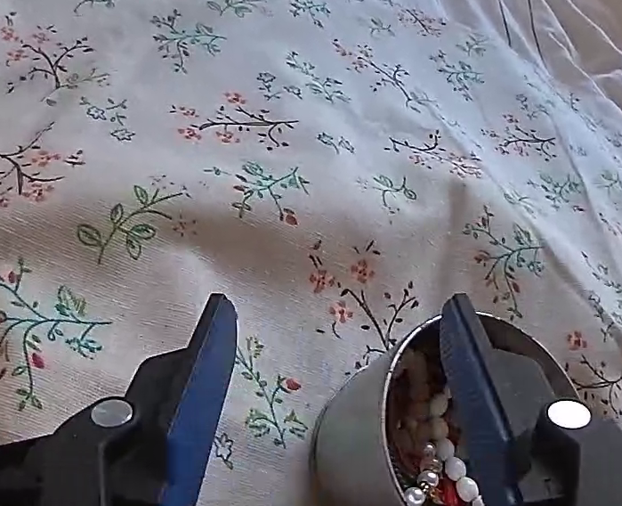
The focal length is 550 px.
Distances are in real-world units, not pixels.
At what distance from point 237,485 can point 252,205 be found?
0.350ft

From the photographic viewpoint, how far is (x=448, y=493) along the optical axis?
0.613 ft

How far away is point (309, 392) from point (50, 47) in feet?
0.72

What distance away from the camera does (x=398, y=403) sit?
20.3cm

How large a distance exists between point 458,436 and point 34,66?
0.27 metres

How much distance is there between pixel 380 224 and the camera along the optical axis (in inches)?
9.44

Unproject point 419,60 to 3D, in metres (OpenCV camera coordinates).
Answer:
(0.083, -0.146, 0.395)

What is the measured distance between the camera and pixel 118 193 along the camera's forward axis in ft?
0.64

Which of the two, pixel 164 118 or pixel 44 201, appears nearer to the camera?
pixel 44 201

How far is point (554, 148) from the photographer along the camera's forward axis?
1.200 feet

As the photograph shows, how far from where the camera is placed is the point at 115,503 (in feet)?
0.22

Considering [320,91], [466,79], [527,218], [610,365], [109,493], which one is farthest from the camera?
[466,79]

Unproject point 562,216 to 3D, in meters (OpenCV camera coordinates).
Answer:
(0.157, -0.019, 0.318)

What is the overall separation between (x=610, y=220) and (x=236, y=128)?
253 mm

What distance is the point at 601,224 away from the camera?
0.32m

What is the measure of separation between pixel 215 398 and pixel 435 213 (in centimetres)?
18.2

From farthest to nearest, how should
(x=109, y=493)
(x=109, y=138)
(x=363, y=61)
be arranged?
(x=363, y=61) > (x=109, y=138) > (x=109, y=493)

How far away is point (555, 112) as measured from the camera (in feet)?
1.29

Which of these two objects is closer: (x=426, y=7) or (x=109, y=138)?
(x=109, y=138)

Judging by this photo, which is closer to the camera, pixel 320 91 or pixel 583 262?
pixel 583 262

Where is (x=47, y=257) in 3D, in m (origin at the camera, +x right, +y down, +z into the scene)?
(-0.092, 0.004, 0.176)

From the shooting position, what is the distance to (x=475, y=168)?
293mm

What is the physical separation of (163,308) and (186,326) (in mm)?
10
